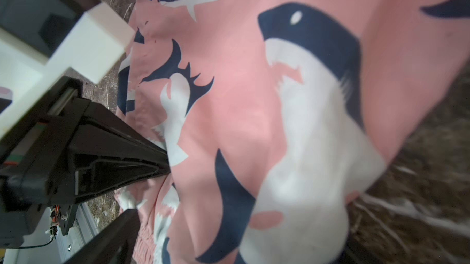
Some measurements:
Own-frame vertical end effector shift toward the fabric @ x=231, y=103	up
